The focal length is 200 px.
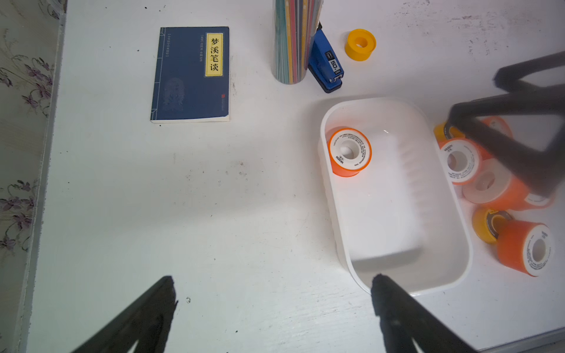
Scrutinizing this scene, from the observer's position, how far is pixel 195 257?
28.3cm

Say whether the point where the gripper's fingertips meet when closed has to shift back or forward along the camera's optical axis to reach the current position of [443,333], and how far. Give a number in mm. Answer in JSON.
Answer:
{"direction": "back", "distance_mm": 35}

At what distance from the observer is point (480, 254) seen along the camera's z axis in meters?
0.307

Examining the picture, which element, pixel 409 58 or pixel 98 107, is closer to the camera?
pixel 98 107

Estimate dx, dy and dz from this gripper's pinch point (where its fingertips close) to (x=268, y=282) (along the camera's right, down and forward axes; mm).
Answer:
(-16, 93, 185)

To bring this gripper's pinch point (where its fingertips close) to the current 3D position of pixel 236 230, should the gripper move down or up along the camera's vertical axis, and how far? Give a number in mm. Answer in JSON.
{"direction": "down", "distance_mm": 28}

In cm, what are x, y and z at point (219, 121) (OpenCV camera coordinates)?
(-10.3, -8.5, 33.8)

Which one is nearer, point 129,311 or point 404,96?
point 129,311

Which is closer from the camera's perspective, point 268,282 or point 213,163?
point 268,282

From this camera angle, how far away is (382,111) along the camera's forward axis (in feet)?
1.028

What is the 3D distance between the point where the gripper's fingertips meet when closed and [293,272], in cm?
20.8

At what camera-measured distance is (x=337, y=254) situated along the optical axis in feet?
0.945

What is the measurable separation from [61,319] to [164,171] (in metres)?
0.216

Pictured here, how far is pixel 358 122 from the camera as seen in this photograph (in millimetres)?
336

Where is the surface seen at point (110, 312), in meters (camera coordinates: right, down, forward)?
(-0.223, 0.171, 0.261)

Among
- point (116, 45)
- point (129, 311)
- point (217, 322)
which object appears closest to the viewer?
point (129, 311)

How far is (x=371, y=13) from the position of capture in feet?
1.389

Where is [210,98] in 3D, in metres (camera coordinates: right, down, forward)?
(-0.118, -0.122, 0.341)

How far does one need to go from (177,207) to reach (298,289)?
0.688 feet

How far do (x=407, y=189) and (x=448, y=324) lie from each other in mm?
184

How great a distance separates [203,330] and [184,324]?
1.08 inches

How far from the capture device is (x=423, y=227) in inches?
11.91

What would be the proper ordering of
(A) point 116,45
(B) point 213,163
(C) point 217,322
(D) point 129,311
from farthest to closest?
(A) point 116,45
(B) point 213,163
(C) point 217,322
(D) point 129,311

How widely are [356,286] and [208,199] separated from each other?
25.0cm

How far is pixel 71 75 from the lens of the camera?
0.346 m

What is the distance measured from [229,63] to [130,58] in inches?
7.07

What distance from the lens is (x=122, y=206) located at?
0.295m
